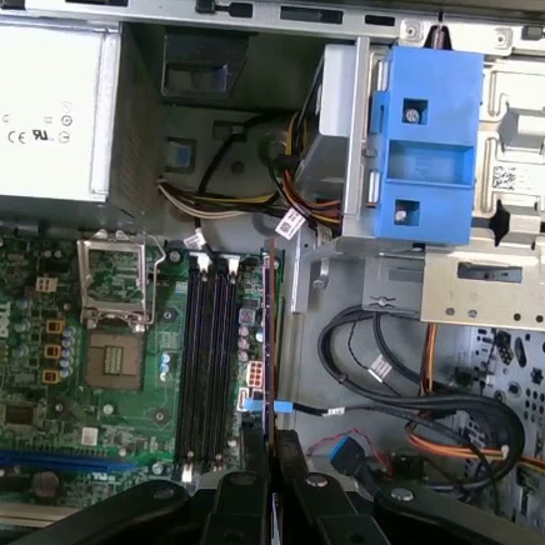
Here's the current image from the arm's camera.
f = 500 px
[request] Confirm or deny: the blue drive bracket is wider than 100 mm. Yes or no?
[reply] No
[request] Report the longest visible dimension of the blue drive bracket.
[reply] At full length, the blue drive bracket measures close to 82 mm.
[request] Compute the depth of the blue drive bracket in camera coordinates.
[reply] The blue drive bracket appears at a camera distance of 211 mm.
